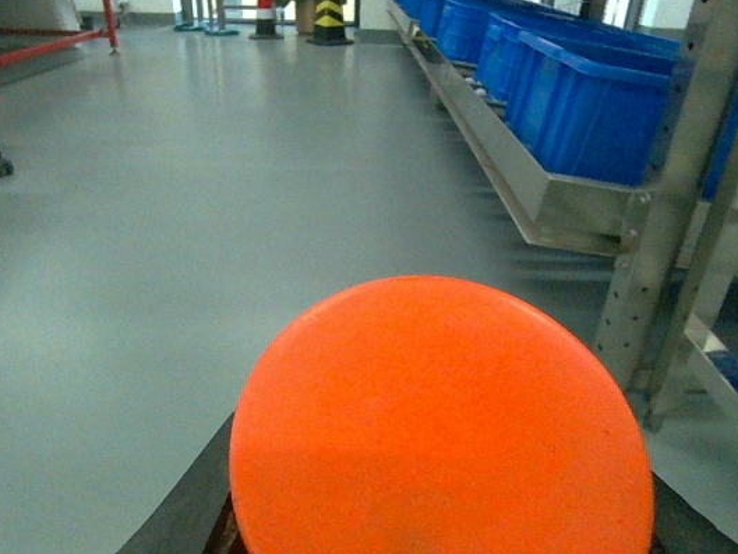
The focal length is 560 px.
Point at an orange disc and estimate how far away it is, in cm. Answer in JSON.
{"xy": [442, 444], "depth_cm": 6.2}
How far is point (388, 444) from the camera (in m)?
0.062
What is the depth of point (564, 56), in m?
0.818
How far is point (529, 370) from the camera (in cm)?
6.5
